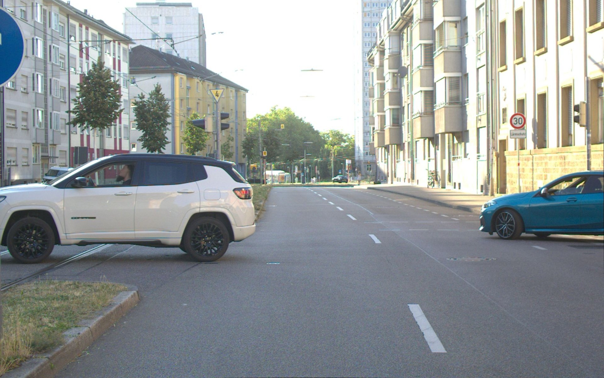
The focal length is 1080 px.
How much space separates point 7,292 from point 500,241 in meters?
11.7

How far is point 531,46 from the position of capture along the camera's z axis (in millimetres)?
41271

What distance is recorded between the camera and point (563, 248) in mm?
19706

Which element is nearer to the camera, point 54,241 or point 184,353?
point 184,353

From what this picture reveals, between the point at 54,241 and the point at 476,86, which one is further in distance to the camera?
the point at 476,86

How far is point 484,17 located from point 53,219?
36.3 m

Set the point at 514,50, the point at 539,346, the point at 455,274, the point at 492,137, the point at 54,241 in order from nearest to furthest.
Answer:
1. the point at 539,346
2. the point at 455,274
3. the point at 54,241
4. the point at 514,50
5. the point at 492,137

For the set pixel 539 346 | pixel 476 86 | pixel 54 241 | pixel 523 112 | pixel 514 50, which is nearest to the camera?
pixel 539 346

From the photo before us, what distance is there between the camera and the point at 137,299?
1123 centimetres

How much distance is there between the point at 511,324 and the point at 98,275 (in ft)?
20.1

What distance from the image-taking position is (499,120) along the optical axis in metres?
46.2

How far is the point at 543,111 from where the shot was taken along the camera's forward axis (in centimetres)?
3867

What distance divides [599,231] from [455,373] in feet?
45.2

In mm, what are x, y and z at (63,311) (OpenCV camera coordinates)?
(-2222, 1175, 10104)

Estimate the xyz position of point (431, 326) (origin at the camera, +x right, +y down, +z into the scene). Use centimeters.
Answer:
(125, 134, 1028)

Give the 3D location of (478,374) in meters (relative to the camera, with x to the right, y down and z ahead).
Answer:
(1.32, 1.38, 7.93)

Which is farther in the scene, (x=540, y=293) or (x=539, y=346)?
(x=540, y=293)

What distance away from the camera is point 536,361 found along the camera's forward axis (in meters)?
8.52

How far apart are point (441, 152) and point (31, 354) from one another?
193 ft

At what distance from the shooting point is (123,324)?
9.91 meters

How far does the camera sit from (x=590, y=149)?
3232 cm

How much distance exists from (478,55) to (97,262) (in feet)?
123

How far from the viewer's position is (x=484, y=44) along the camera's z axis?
49676mm
